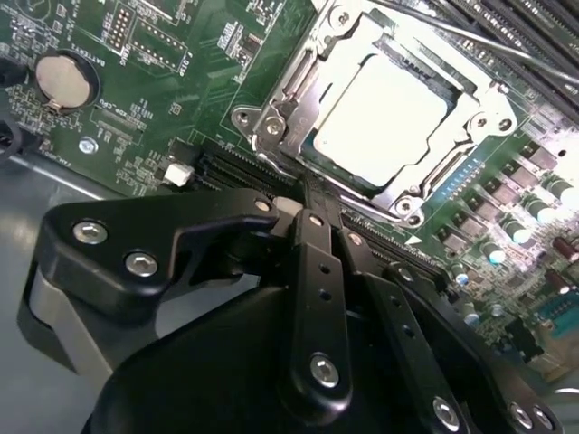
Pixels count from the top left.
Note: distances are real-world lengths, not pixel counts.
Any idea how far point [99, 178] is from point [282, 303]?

12.4cm.

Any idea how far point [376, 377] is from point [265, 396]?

2.7cm.

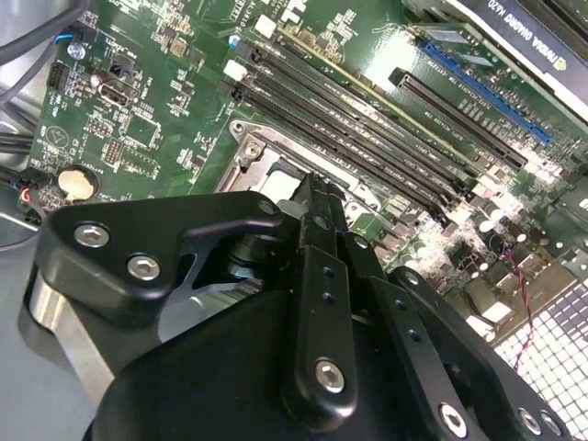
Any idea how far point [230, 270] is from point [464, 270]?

20.1cm.

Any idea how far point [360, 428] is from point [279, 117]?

16.1cm.

